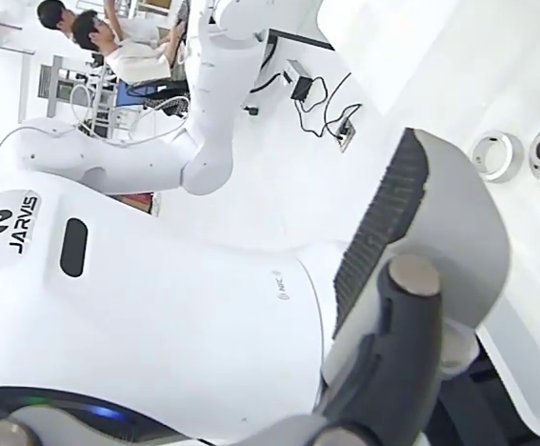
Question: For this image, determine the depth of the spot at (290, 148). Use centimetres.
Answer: The camera is 250.8 centimetres from the spot at (290, 148).

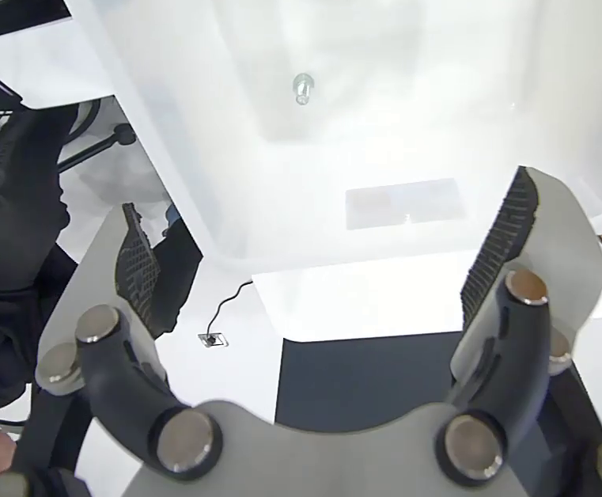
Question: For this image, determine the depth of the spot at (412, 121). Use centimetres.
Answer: The camera is 22.8 centimetres from the spot at (412, 121).

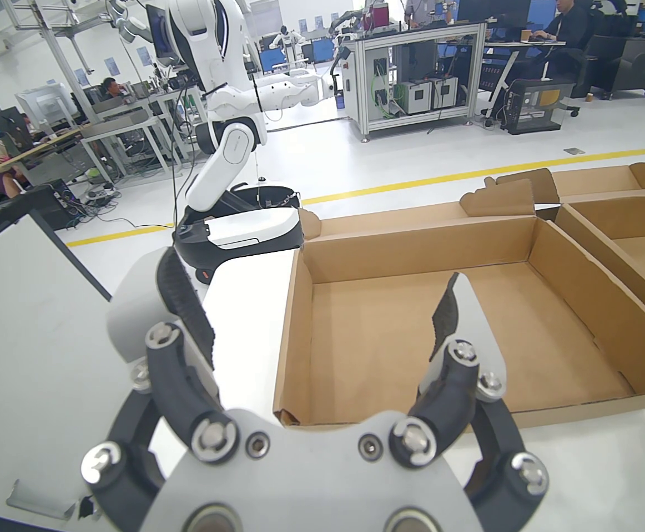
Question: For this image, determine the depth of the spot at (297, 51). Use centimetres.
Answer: The camera is 459.4 centimetres from the spot at (297, 51).

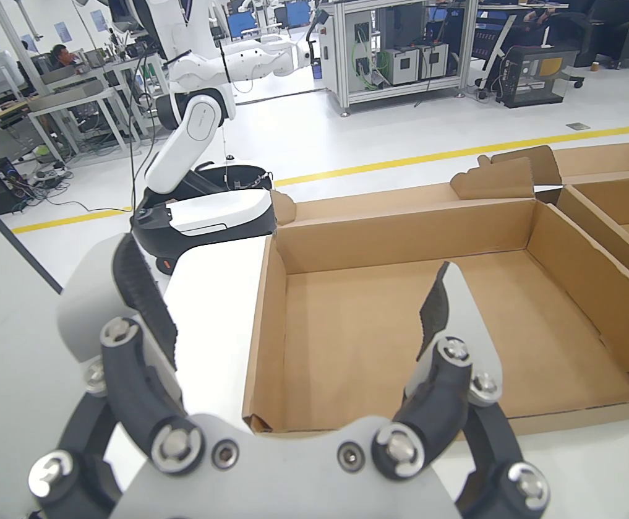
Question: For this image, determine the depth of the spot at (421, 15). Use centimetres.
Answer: The camera is 285.6 centimetres from the spot at (421, 15).

